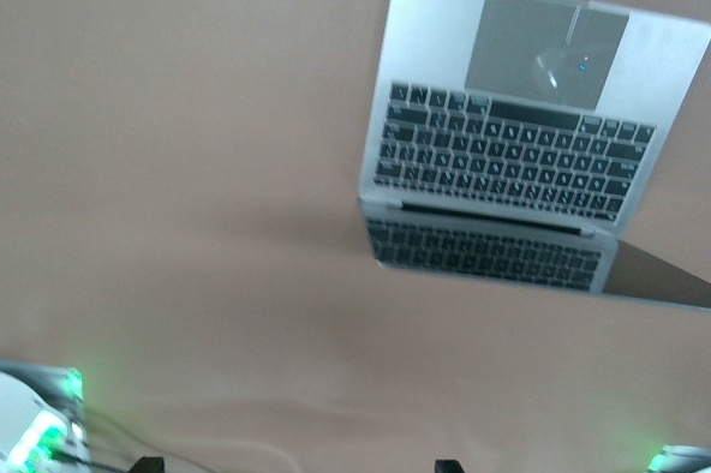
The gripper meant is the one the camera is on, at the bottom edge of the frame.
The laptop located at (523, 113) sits 43.0 cm from the gripper's fingertips.
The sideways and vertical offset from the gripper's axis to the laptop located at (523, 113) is 20.1 cm to the right and 21.4 cm up.
